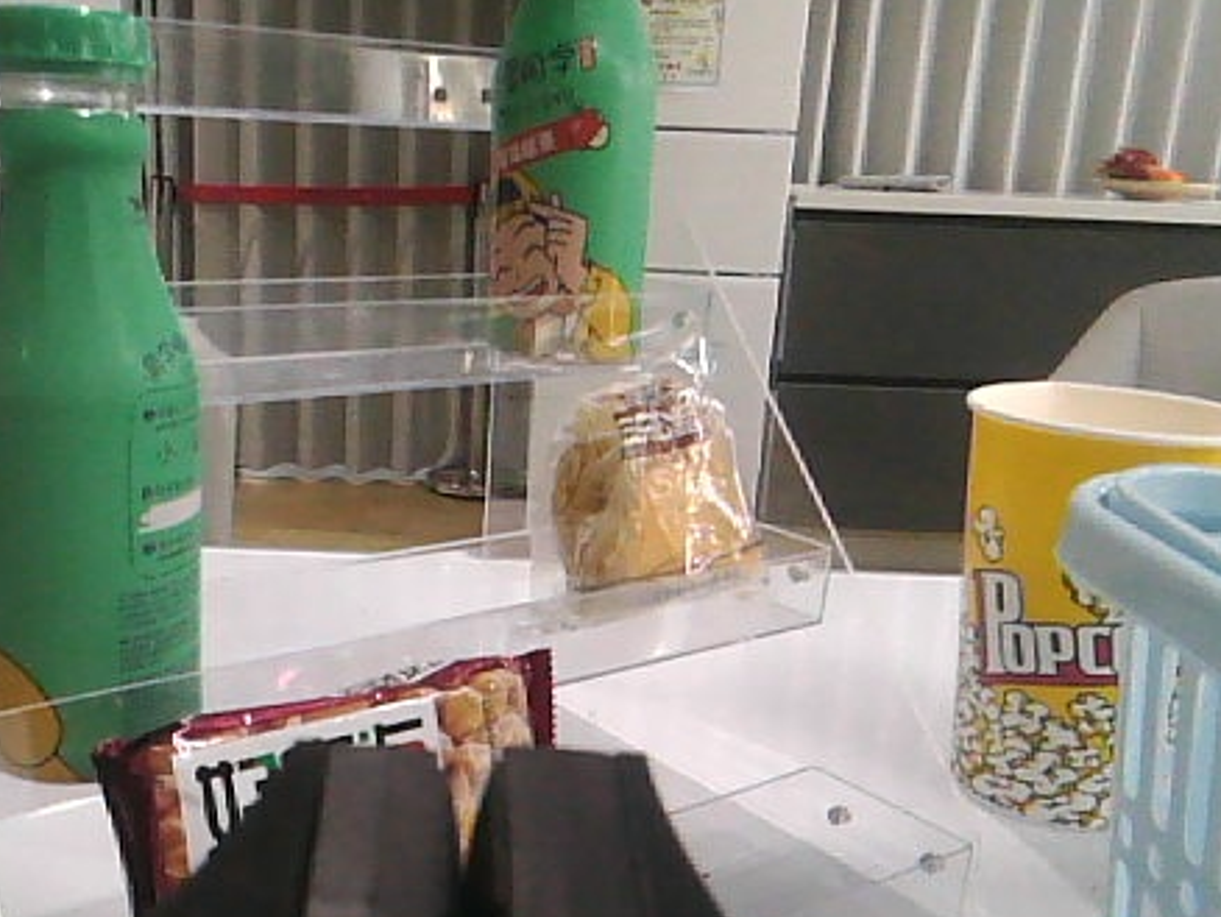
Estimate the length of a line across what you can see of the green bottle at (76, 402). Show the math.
Actual size ≈ 20.2 cm
Opposite edges: (76, 9), (76, 779)
Apparent size = 779 − 9 = 770 px
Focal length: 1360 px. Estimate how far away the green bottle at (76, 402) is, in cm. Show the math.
Distance = focal length × actual size ÷ apparent size = 1360 × 20.2 ÷ 770 = 35.7 cm
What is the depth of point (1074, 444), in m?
0.553
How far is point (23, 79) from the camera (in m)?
0.343
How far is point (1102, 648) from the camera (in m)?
0.575
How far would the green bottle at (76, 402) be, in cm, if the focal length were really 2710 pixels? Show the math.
Distance = focal length × actual size ÷ apparent size = 2710 × 20.2 ÷ 770 = 71.1 cm
